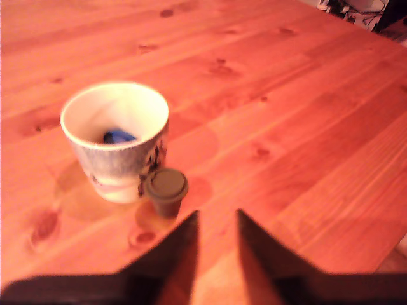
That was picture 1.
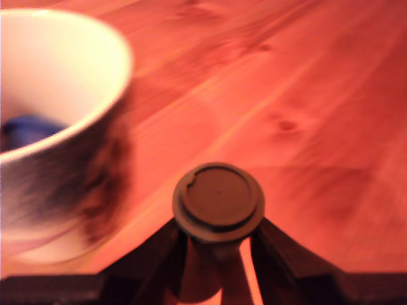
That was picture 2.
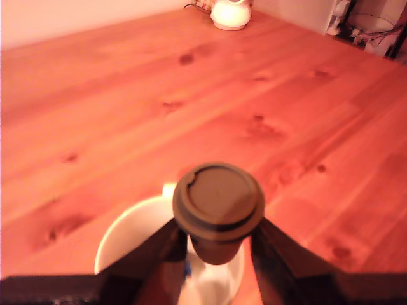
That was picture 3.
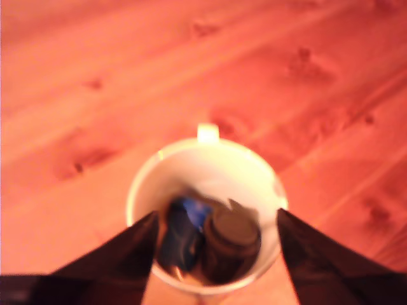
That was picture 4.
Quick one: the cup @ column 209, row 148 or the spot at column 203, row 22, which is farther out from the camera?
the spot at column 203, row 22
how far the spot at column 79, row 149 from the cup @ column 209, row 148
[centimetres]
about 14.4 centimetres
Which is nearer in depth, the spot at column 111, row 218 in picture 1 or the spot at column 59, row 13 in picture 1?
the spot at column 111, row 218 in picture 1
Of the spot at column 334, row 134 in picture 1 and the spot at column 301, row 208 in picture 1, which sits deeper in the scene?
the spot at column 334, row 134 in picture 1
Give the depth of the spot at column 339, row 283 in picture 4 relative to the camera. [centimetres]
about 7.5 centimetres
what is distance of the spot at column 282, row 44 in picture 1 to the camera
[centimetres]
about 51.5 centimetres
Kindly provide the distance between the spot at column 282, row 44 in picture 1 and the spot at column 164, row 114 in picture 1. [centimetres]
about 36.3 centimetres
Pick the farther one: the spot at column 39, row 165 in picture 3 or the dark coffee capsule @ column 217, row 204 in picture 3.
the spot at column 39, row 165 in picture 3
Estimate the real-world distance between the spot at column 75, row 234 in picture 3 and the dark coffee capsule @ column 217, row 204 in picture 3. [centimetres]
about 20.3 centimetres
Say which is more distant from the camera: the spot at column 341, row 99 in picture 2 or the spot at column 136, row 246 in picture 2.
the spot at column 341, row 99 in picture 2
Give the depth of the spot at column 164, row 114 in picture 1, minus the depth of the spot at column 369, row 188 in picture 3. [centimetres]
-7.2 centimetres
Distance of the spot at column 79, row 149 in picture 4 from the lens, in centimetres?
about 25.6 centimetres
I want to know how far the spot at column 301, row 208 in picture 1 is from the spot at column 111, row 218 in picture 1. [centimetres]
about 17.8 centimetres
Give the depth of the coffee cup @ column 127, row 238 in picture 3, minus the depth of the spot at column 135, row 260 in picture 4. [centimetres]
8.5 centimetres
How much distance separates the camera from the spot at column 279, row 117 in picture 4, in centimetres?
about 29.0 centimetres
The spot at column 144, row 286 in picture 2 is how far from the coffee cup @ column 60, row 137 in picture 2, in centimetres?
about 4.5 centimetres
